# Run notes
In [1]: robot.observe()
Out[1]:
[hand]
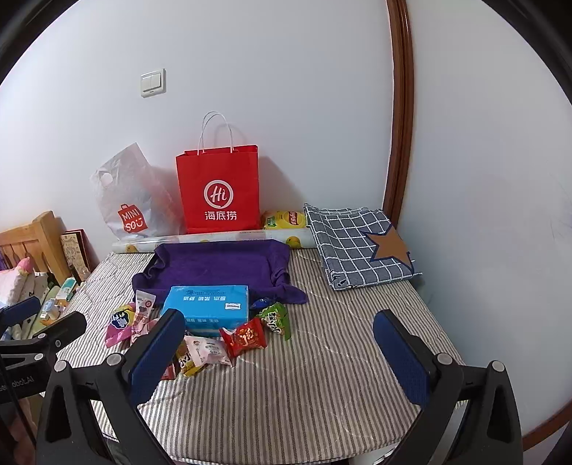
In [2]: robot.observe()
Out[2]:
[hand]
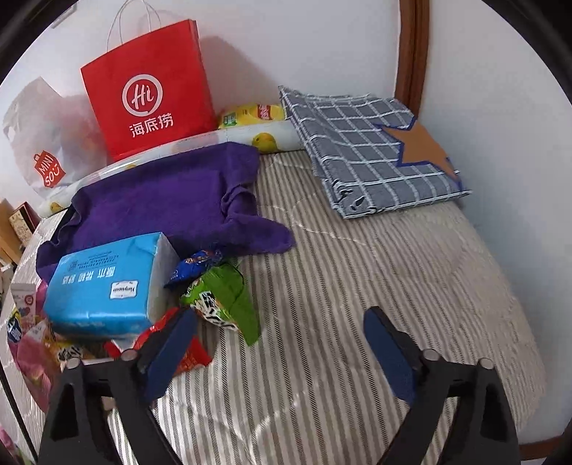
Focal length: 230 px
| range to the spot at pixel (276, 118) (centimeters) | 42 |
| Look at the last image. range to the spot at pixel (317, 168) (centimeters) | 29 |
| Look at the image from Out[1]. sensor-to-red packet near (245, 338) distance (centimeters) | 33 |
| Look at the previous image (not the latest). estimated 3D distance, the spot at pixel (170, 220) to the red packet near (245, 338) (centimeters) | 46 |
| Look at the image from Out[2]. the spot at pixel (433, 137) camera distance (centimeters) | 42 |
